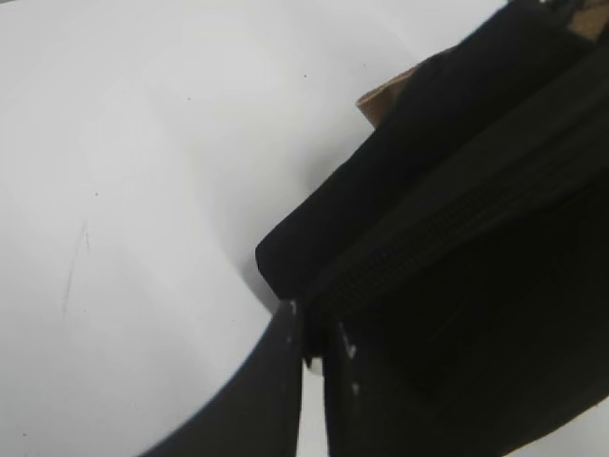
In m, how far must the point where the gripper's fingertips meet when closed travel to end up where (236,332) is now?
0.131

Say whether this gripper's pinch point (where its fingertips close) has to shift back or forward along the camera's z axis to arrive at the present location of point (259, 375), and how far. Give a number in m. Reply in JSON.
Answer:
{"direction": "back", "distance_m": 0.037}

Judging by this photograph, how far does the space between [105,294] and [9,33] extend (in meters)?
0.199

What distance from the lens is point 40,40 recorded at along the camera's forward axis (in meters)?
0.313

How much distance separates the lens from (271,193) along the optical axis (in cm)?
29.1

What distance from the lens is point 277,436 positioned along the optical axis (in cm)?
6.5

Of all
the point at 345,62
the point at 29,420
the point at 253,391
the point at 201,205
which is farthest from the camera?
the point at 345,62

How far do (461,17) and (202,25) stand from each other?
24.3 centimetres

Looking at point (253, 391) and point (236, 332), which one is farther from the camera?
point (236, 332)

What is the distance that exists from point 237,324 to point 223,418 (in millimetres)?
178

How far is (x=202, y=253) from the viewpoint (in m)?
0.260

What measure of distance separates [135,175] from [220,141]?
0.057 meters

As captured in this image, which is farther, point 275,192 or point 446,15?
point 446,15

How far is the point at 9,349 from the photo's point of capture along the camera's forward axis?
8.48 inches

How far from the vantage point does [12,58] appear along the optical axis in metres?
0.301

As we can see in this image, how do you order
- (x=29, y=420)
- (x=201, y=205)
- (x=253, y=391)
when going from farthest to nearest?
1. (x=201, y=205)
2. (x=29, y=420)
3. (x=253, y=391)

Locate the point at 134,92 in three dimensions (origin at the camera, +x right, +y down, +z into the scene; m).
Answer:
(-0.111, -0.078, 0.307)

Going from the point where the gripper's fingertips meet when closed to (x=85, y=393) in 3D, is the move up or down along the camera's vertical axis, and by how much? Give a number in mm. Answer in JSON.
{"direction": "down", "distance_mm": 50}

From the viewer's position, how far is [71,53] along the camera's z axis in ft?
1.027

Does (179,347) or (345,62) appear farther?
(345,62)

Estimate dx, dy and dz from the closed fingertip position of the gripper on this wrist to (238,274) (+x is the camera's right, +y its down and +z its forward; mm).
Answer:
(-39, 2, 138)

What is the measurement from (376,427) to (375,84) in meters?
0.328

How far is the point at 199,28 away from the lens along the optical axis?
352 millimetres

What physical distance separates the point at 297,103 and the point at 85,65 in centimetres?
14.3

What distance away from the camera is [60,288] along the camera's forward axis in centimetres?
23.4

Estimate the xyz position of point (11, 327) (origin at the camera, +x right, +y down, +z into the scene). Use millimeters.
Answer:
(-136, 54, 220)

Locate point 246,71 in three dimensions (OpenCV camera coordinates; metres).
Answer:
(-0.042, -0.102, 0.340)
